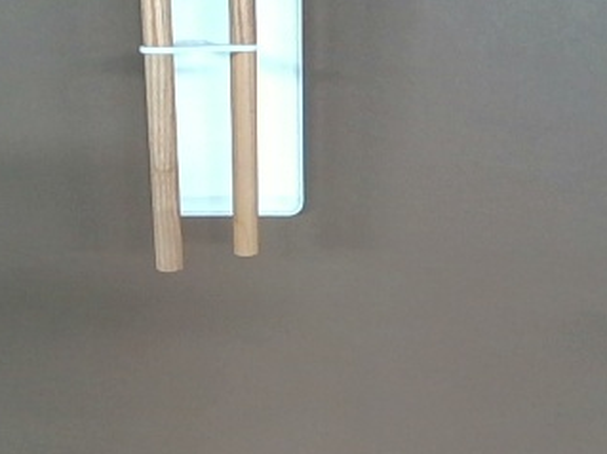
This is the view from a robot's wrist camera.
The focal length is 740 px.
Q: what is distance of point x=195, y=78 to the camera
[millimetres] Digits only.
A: 508
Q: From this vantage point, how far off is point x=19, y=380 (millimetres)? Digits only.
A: 568
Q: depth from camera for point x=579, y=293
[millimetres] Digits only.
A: 545
